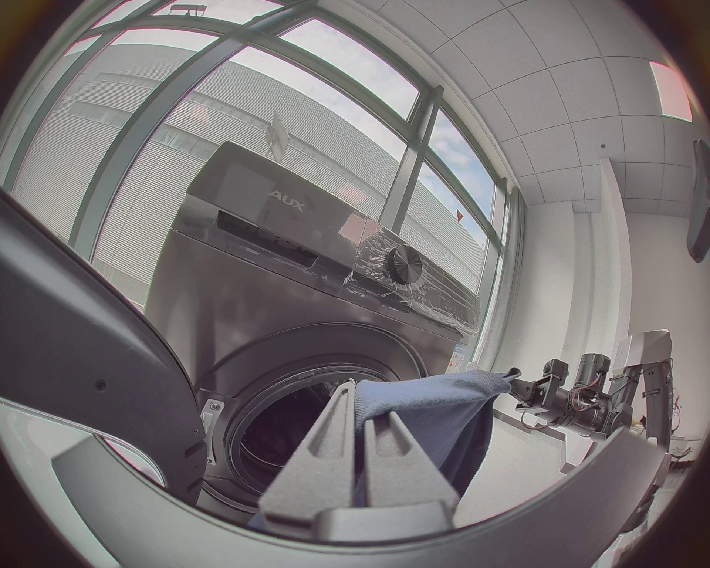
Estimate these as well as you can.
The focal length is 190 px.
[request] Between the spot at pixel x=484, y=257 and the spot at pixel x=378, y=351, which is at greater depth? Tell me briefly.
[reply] It's the spot at pixel x=484, y=257.
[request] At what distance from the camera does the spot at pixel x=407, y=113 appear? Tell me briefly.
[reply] 48.3 inches, roughly.
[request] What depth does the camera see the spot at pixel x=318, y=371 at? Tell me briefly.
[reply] Looks like 9.6 inches.
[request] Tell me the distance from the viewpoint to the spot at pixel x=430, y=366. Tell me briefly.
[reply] Somewhere near 13.8 inches.
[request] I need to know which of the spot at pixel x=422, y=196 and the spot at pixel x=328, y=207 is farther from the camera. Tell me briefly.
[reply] I think the spot at pixel x=422, y=196.
